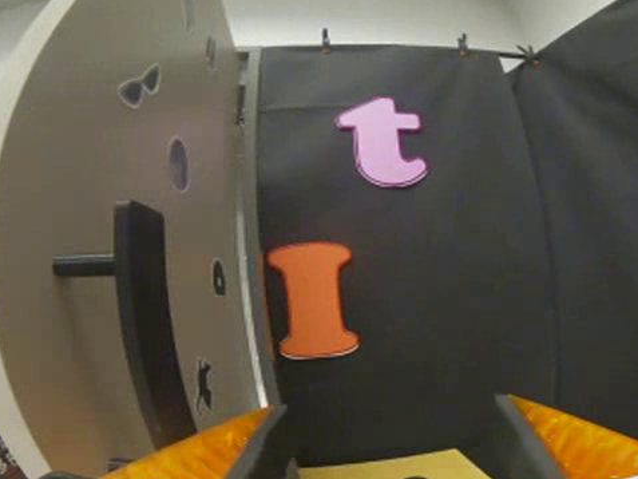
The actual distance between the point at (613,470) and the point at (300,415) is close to 87 centimetres.
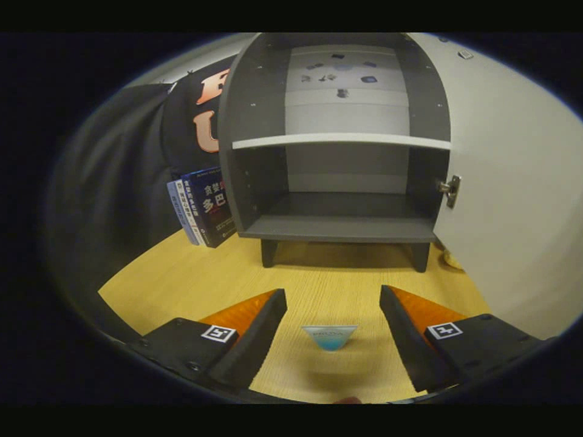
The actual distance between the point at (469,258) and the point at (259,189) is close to 43 centimetres.
